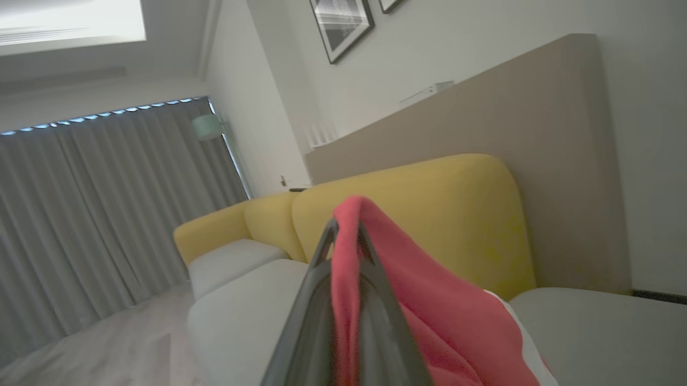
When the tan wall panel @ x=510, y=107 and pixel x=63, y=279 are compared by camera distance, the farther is pixel x=63, y=279.
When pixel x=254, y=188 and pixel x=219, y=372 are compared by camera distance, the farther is pixel x=254, y=188.
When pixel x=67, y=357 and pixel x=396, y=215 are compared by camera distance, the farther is pixel x=67, y=357.
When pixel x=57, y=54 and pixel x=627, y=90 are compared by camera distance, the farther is pixel x=57, y=54.
